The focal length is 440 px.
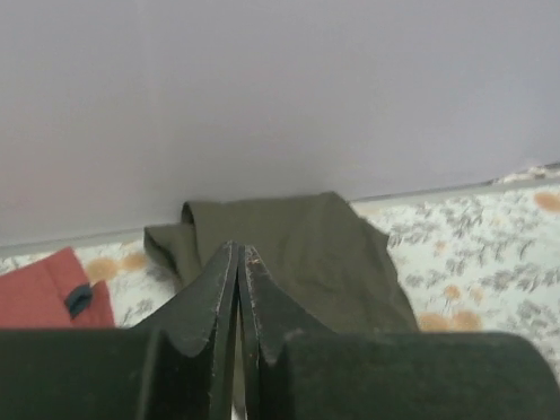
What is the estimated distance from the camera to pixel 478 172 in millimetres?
679

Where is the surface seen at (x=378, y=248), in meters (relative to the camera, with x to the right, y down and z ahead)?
(0.111, 0.044, 0.514)

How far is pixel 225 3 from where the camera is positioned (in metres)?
0.411

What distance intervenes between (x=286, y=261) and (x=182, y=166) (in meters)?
0.171

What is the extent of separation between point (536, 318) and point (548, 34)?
0.327 meters

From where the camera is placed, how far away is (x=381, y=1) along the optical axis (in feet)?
1.476

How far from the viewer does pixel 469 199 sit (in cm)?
64.3

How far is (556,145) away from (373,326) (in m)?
0.442

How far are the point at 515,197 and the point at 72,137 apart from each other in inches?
23.34

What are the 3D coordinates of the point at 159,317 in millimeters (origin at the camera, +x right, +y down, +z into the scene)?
(-24, 21, 85)

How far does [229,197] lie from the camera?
58.9 centimetres

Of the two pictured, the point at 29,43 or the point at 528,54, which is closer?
the point at 29,43

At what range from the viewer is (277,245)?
1.717ft

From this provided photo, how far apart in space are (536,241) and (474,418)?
0.650 metres

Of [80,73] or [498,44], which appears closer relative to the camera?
[80,73]

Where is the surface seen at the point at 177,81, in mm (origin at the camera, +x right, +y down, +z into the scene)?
(-108, -135, 457)

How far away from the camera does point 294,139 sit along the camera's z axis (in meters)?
0.552

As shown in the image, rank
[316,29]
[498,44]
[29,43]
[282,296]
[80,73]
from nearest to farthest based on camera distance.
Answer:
1. [282,296]
2. [29,43]
3. [80,73]
4. [316,29]
5. [498,44]

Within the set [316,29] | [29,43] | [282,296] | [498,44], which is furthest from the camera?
[498,44]

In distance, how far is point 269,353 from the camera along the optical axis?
0.063 meters

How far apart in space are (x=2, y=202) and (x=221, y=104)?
11.47 inches

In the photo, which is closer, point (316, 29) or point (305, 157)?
point (316, 29)

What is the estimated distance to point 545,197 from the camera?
65.6 centimetres
